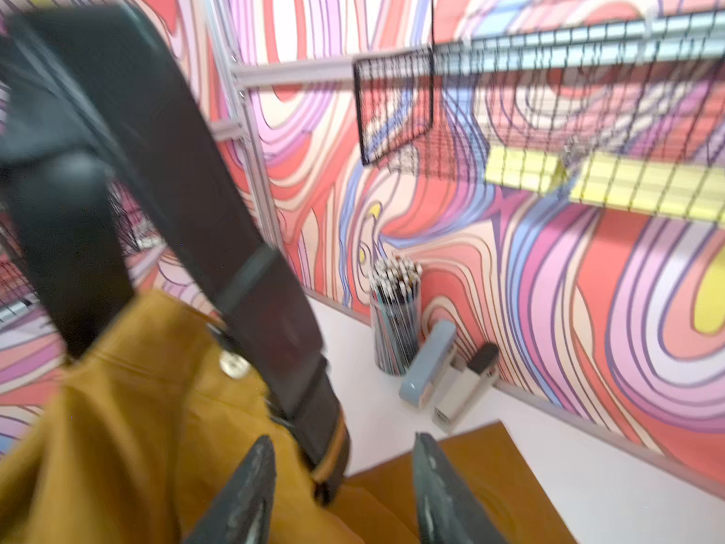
Can you tell how much farther the camera is from pixel x=51, y=357 than from pixel x=665, y=530?
0.123 m

How far are pixel x=665, y=530 and pixel x=132, y=395 from each other?
0.561 m

In terms of distance to the camera, which is greater: pixel x=132, y=395 or pixel x=543, y=172?
pixel x=543, y=172

Please estimate how far pixel x=543, y=172 lies from pixel x=248, y=219.
0.208 m

Q: distance between pixel x=508, y=394 and pixel x=225, y=272?
0.549 m

What's the distance to pixel x=508, y=394 from the camera position?
0.540 m

